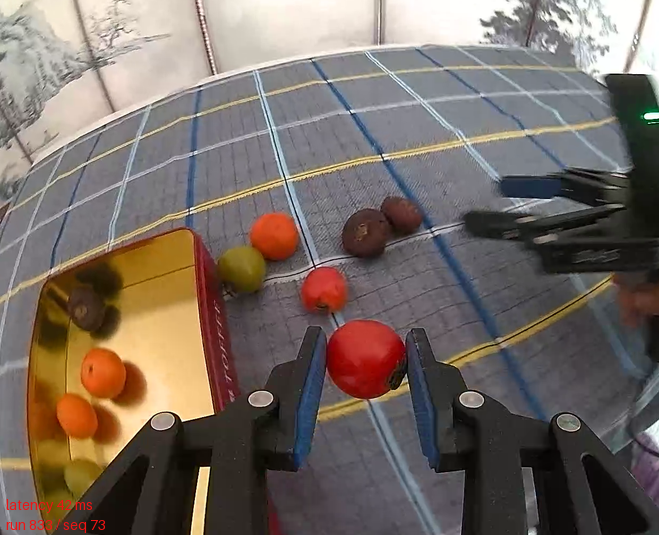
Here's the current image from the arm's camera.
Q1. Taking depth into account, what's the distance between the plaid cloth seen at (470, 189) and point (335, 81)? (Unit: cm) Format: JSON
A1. {"estimate_cm": 29.2}

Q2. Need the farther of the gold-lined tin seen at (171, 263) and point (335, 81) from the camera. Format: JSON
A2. {"estimate": "point (335, 81)"}

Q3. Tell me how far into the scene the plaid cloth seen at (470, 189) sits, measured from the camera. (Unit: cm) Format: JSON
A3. {"estimate_cm": 29.6}

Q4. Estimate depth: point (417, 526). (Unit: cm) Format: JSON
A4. {"estimate_cm": 14.9}

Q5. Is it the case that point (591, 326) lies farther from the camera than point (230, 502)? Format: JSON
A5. {"estimate": true}

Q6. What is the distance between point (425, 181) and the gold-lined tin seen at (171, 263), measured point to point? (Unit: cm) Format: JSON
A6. {"estimate_cm": 24.8}

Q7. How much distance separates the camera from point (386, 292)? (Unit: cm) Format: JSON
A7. {"estimate_cm": 24.2}

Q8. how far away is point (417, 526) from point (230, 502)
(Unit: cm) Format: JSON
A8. {"estimate_cm": 17.1}

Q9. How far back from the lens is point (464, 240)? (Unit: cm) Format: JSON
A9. {"estimate_cm": 26.2}

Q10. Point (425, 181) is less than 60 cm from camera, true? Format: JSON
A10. {"estimate": true}

